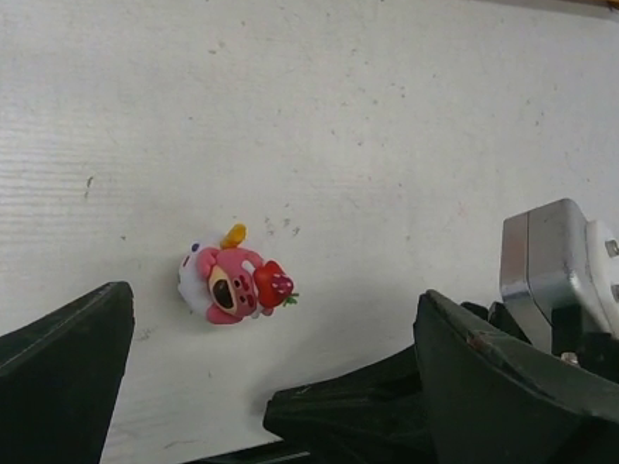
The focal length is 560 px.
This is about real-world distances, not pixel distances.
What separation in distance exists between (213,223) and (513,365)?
0.715ft

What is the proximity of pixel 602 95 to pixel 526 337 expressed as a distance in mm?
373

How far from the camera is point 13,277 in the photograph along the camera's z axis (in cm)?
24.1

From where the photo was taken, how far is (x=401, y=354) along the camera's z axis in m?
0.251

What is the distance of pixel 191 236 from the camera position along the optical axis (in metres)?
0.284

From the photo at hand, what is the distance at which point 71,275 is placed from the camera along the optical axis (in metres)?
0.253

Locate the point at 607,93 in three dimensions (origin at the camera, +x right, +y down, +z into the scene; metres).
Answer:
(0.255, -0.118, 0.481)

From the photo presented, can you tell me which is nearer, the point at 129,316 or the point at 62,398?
the point at 62,398

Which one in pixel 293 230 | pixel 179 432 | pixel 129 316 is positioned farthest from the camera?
pixel 293 230

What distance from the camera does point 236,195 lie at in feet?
0.981

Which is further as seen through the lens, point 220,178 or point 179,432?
point 220,178

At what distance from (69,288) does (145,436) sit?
0.081 m

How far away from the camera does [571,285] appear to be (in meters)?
0.158

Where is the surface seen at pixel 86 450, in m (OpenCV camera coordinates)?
(-0.047, 0.046, 0.115)

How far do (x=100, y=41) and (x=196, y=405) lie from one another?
0.615 feet

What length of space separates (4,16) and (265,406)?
0.729 feet

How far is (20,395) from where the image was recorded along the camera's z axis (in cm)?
8.7

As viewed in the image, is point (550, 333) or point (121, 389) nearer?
point (550, 333)

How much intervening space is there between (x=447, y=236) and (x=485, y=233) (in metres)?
0.036

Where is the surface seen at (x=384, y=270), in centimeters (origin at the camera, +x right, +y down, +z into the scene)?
(4.6, 2.4, 34.5)

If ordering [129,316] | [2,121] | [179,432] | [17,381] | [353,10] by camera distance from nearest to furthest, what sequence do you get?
[17,381], [129,316], [2,121], [179,432], [353,10]

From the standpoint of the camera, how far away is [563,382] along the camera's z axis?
8.5cm

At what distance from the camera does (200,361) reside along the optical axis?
0.925ft
